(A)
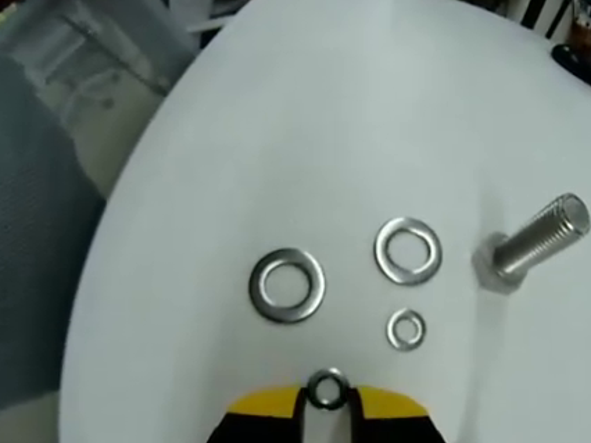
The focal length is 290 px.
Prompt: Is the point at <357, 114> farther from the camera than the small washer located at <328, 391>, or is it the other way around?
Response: the point at <357, 114>

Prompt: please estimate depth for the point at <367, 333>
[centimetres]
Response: 12.2 centimetres

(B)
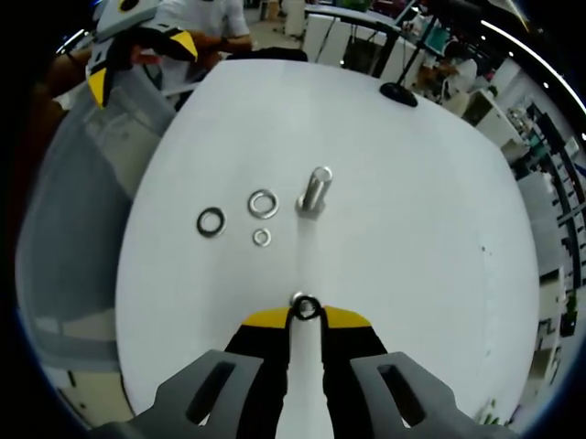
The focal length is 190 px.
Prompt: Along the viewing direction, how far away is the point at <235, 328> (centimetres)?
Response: 16.5 centimetres

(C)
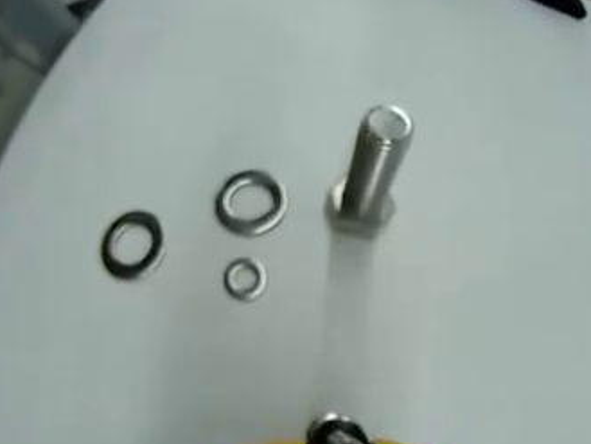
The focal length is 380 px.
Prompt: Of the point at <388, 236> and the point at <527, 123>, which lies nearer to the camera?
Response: the point at <388, 236>

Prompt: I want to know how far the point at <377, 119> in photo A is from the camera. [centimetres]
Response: 17.9 centimetres

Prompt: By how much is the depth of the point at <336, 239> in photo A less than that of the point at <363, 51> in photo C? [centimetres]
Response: 9.9 centimetres

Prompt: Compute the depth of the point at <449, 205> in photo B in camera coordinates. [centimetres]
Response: 26.1 centimetres

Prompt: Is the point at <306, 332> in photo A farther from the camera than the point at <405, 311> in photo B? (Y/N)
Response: N

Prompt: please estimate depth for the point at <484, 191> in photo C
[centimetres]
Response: 19.3 centimetres

